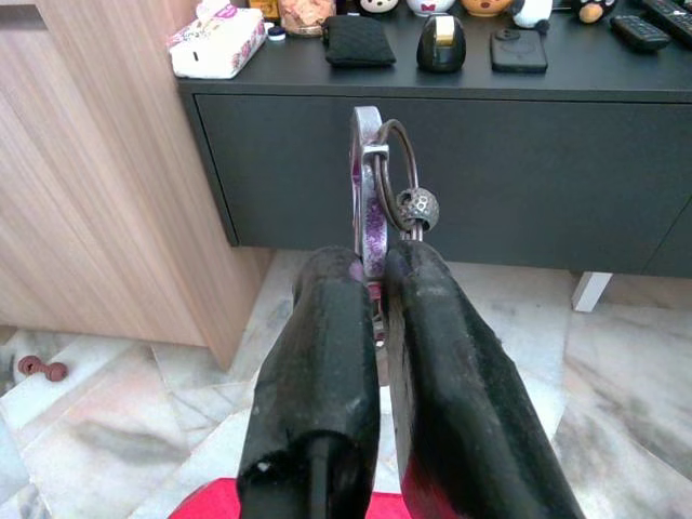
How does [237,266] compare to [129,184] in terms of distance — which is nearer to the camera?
[129,184]

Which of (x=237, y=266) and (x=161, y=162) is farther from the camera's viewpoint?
(x=237, y=266)

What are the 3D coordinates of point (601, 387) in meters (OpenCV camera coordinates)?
(0.504, 0.262, 0.856)

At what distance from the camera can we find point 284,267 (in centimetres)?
112.6

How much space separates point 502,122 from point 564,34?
222 millimetres

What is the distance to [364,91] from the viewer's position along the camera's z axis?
2.034ft

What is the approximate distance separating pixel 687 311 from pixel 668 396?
235 mm

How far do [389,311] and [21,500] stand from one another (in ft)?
3.26

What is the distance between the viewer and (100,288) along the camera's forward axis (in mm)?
779

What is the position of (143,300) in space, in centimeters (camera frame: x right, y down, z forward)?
(-36.3, 8.1, 78.2)

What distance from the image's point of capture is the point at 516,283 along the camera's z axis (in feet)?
3.43

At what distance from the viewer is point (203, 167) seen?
0.75 m

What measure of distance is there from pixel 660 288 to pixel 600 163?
1.814ft

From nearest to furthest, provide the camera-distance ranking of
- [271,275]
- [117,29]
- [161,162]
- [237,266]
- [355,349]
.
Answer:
[355,349]
[117,29]
[161,162]
[237,266]
[271,275]

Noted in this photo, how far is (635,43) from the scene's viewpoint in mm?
646

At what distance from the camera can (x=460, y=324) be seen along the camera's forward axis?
0.212 feet

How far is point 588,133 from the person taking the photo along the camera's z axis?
2.022 feet

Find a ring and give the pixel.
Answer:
[384, 198]
